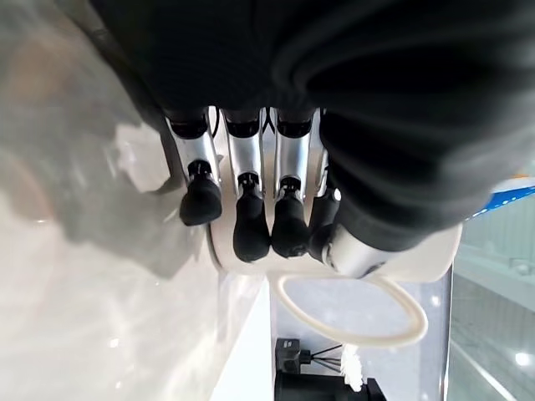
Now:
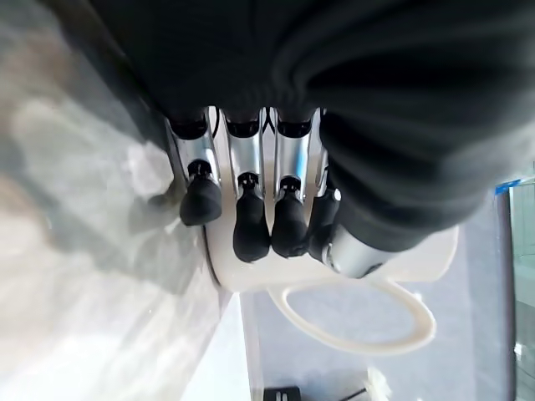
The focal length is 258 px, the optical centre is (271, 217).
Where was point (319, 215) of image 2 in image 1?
on the gripper
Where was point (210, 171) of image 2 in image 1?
on the gripper
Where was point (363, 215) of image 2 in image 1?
on the gripper
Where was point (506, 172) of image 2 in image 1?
on the gripper
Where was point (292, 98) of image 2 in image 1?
on the gripper
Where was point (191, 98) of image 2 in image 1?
on the gripper
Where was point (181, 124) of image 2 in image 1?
on the gripper
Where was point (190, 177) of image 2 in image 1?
on the gripper
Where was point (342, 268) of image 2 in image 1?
on the gripper
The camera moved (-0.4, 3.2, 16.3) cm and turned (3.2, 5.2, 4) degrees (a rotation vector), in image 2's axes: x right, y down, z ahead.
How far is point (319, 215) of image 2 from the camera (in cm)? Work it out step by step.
Same point in image 1: it moves with the camera, so can't triangulate
Depth: about 12.8 cm
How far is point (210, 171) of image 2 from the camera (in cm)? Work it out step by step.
Same point in image 1: it moves with the camera, so can't triangulate
Depth: about 12.5 cm
